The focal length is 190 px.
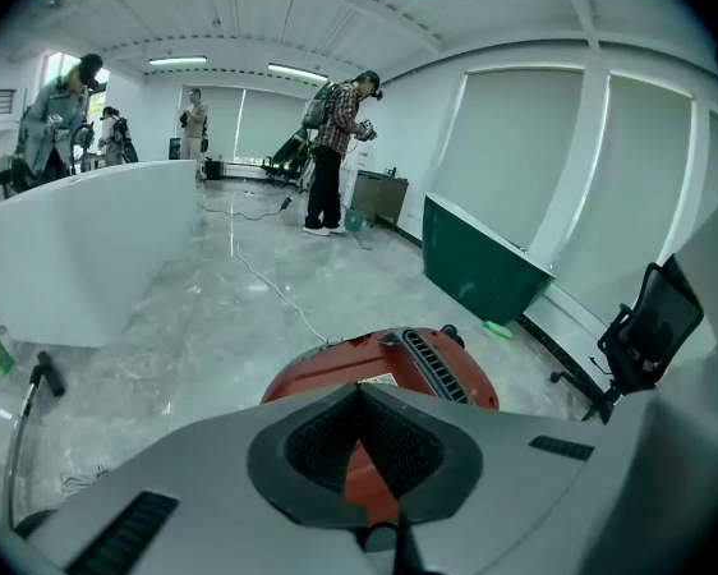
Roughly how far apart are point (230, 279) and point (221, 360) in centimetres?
53.1

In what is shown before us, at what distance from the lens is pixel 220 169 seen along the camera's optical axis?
3873 millimetres

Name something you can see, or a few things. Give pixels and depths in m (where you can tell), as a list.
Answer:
- red vacuum cleaner (389, 363)
- white counter (77, 266)
- green tub (484, 266): 1.209 m

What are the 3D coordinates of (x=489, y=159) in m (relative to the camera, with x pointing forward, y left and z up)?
(1.718, -1.478, 1.459)

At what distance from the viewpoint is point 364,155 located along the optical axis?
339.4 cm

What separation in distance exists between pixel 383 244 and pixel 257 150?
4555mm

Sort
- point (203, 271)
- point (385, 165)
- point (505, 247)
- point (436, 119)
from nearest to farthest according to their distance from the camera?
point (203, 271) < point (505, 247) < point (436, 119) < point (385, 165)

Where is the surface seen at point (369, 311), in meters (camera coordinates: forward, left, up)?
(1.050, -0.060, -0.130)

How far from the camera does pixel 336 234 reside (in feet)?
6.831

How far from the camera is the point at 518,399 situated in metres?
0.733

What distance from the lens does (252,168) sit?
4300 millimetres

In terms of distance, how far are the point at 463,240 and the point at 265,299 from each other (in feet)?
4.414

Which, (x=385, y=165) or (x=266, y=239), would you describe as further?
(x=385, y=165)

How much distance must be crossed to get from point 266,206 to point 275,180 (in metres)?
3.012

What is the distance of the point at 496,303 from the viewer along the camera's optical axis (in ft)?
3.982

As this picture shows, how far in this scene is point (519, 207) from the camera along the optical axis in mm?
1548

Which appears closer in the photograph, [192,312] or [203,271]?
[192,312]

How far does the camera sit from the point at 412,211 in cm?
266.4
